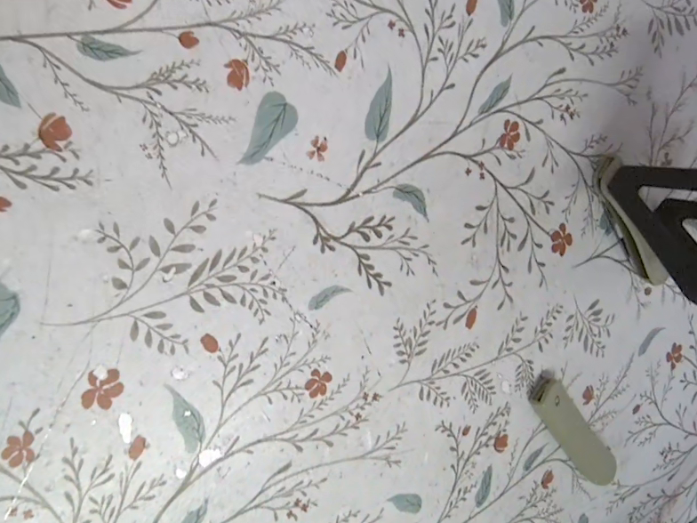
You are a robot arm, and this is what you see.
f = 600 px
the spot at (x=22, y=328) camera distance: 196 millimeters
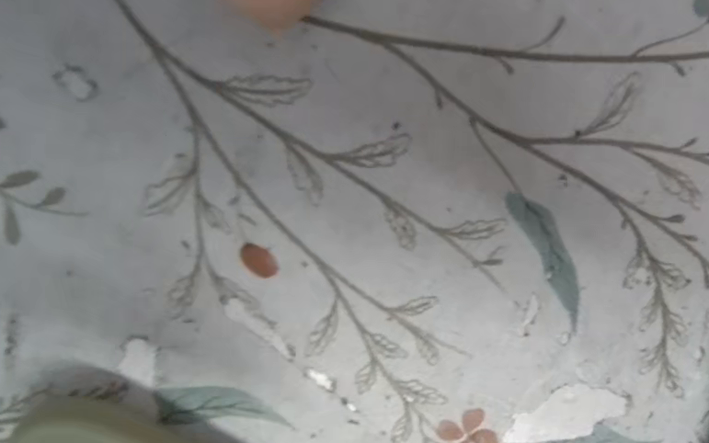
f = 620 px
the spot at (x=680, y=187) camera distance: 131 millimeters
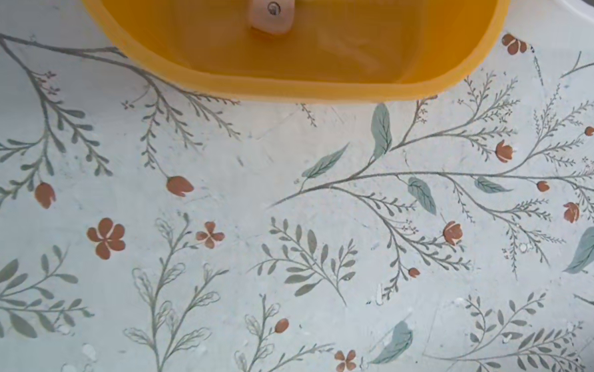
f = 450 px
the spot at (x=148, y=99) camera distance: 235 millimeters
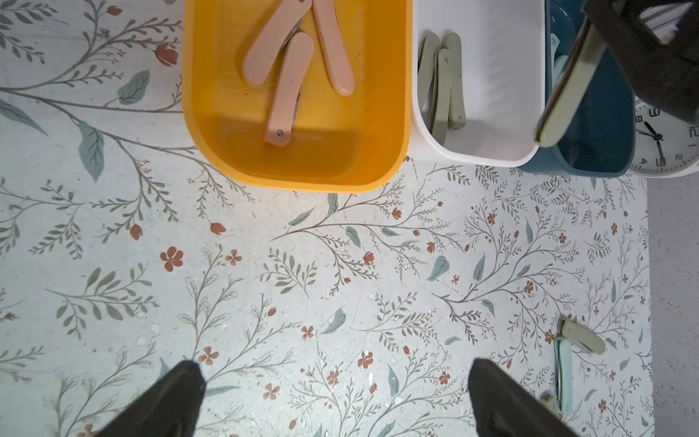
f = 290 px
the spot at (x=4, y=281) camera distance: 187 millimeters
